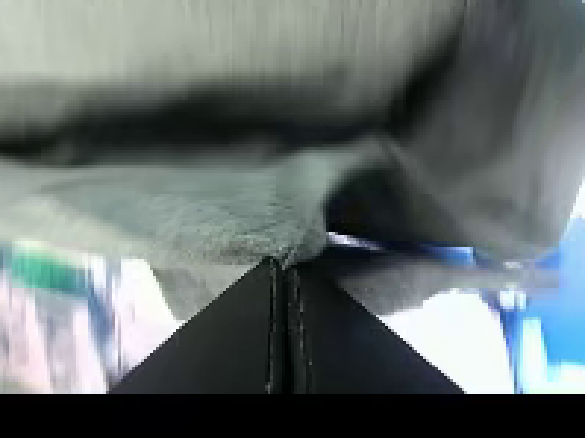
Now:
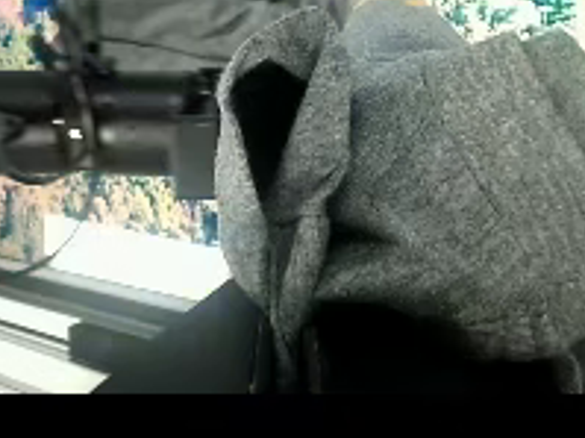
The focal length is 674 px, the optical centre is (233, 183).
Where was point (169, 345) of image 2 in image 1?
on the gripper
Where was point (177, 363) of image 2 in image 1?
on the gripper
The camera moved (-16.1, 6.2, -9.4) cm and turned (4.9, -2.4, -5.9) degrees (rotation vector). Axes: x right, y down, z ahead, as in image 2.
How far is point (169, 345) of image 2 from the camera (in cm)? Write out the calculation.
Same point in image 1: it moves with the camera, so can't triangulate
Estimated depth ≈ 11.9 cm
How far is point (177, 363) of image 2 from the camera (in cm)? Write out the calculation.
Same point in image 1: it moves with the camera, so can't triangulate
Estimated depth ≈ 11.2 cm
